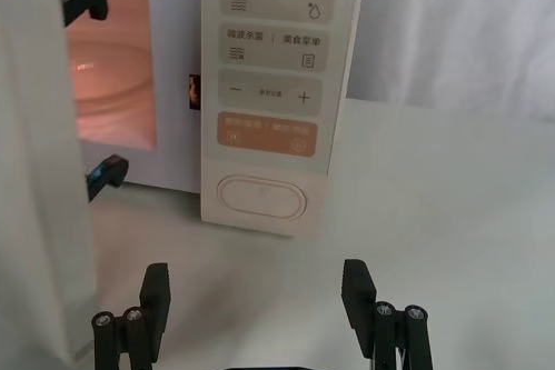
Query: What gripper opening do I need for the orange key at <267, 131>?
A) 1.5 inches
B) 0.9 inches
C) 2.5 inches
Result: B
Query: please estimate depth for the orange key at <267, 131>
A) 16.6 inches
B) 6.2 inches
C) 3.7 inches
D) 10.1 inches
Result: D
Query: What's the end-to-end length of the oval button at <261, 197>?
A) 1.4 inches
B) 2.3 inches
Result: B
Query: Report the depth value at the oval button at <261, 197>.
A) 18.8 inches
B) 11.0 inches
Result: B
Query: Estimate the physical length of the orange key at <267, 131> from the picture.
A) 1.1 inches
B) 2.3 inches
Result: B
